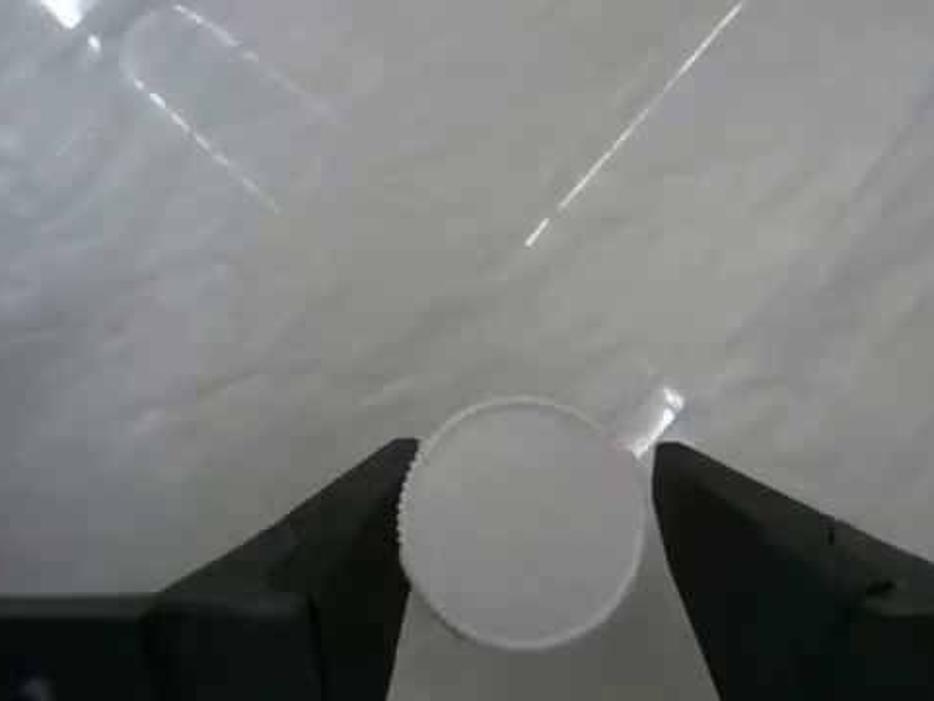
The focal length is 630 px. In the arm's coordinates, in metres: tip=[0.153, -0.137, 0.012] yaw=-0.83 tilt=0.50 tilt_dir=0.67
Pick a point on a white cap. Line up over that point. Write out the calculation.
White cap: at (522, 520)
Where the gripper would land: (540, 466)
Gap right in the image ≈ -0.006 m
Gap up in the image ≈ -0.005 m
Image right, in the arm's axes = (cos(yaw), sin(yaw)) = (cos(-0.83), sin(-0.83)) = (0.675, -0.738)
Image up, in the arm's axes = (-sin(yaw), cos(yaw)) = (0.738, 0.675)
Move = gap right · image right + gap up · image up = -0.006 · (0.675, -0.738) + (-0.005) · (0.738, 0.675) = (-0.008, 0.001) m
New position = tip + move = (0.153, -0.137) + (-0.008, 0.001) = (0.145, -0.136) m
Distance to move = √((-0.008)² + 0.001²) = 0.008 m
Lined up to begin with (within 0.02 m)? 0.008 < 0.02, so yes
